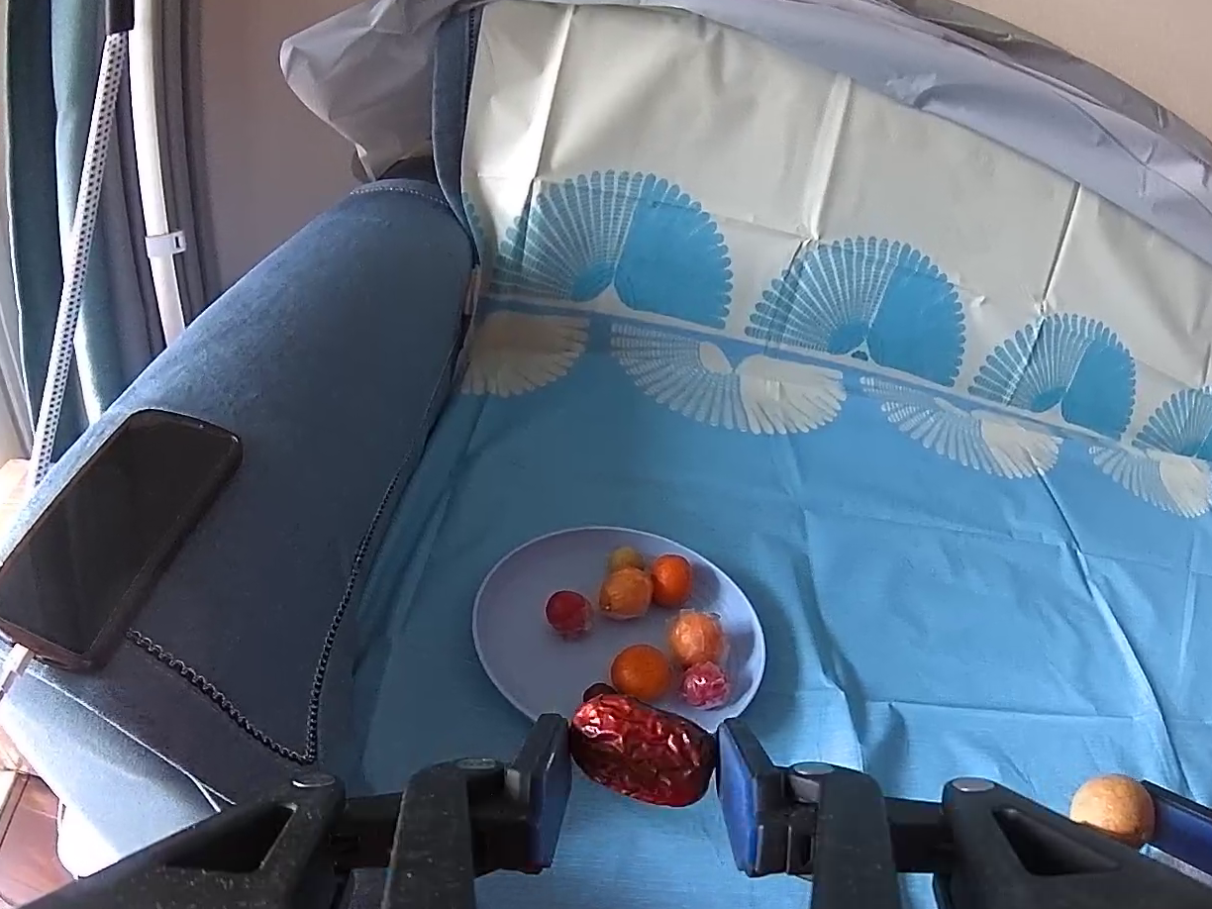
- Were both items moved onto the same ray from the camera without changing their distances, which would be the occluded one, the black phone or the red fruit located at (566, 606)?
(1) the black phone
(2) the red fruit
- 2
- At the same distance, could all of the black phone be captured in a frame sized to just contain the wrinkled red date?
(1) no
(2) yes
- 1
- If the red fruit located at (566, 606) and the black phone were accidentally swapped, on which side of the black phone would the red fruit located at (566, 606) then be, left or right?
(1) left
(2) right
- 1
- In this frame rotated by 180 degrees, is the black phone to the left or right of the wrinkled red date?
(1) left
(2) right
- 2
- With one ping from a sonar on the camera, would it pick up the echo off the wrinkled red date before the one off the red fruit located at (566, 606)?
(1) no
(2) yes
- 2
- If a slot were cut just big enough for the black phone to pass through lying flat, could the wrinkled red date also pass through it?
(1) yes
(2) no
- 1
